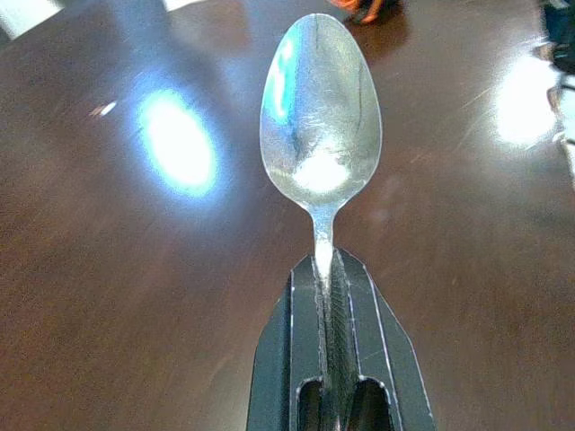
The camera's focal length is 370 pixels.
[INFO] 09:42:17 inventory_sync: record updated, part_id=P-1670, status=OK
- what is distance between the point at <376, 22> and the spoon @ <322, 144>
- 30.9 cm.
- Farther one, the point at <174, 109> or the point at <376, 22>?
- The point at <376, 22>.
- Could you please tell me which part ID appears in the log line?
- The part ID in the log line is P-1670.
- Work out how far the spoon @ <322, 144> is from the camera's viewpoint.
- 11.1 cm.
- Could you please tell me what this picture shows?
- A dark gripper is holding a shiny metal spoon above a glossy dark brown surface.
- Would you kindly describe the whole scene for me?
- A silver-coloured metal spoon is held upright in the frame by a dark gripper at the bottom edge. Behind it is a glossy dark brown surface with bright reflections of light. Part of an orange and black object is visible at the top edge, and other items are partly in view at the right.
